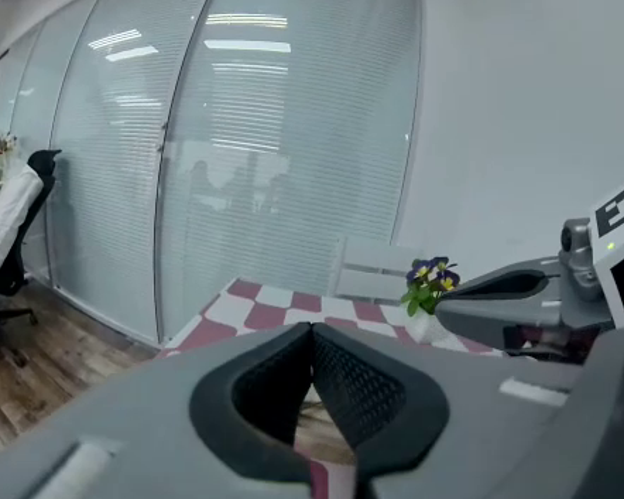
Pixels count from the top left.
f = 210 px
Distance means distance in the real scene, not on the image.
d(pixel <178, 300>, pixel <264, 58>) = 121 cm
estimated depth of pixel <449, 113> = 72 cm
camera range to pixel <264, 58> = 68 cm
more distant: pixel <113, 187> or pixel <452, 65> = pixel <113, 187>
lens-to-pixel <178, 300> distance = 98 cm
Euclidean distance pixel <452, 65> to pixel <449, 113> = 25 cm
